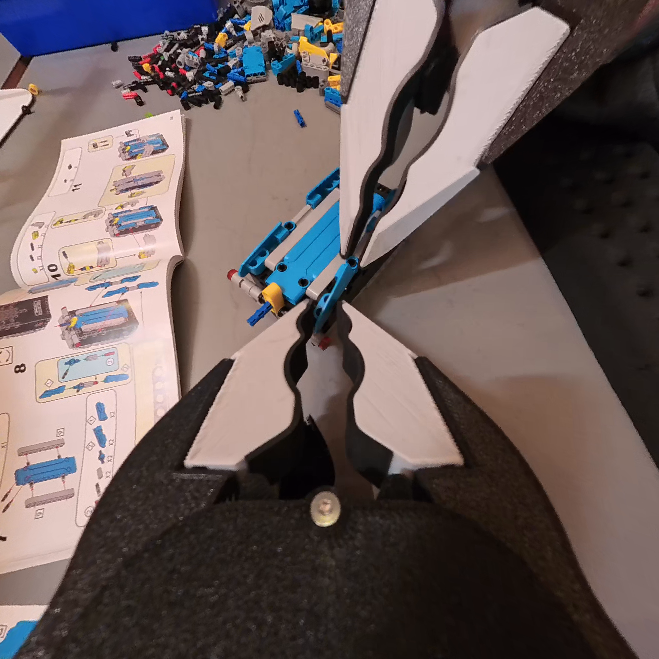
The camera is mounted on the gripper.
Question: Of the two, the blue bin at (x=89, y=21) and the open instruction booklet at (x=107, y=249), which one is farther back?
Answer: the blue bin

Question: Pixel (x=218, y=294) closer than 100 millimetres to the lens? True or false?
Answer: false

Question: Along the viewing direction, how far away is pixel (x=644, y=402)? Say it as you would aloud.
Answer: one hundred forty-five millimetres

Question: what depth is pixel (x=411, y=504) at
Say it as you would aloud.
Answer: fifty-two millimetres

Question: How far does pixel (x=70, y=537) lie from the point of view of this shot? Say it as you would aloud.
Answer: one hundred forty-seven millimetres

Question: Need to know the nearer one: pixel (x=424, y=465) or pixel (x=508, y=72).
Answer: pixel (x=424, y=465)

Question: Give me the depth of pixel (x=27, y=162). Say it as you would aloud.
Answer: two hundred eighty-one millimetres

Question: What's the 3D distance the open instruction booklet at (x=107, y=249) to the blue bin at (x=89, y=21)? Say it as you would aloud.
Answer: three hundred seventy-seven millimetres

